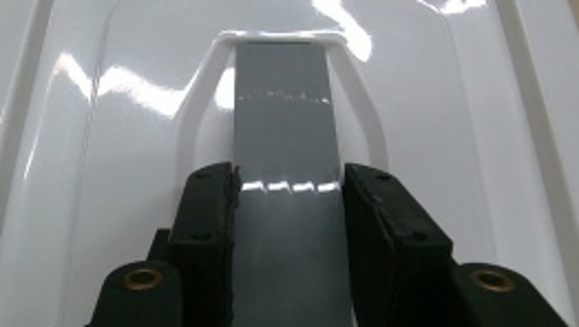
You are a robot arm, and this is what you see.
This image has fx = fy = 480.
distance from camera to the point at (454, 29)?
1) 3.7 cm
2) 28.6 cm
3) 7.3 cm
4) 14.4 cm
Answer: 4
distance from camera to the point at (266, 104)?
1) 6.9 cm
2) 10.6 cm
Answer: 2
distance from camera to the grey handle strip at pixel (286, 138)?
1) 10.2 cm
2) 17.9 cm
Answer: 1
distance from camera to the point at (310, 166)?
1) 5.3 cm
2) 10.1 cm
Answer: 2
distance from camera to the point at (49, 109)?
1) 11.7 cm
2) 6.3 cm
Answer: 1
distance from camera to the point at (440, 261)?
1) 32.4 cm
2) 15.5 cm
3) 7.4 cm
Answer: 3
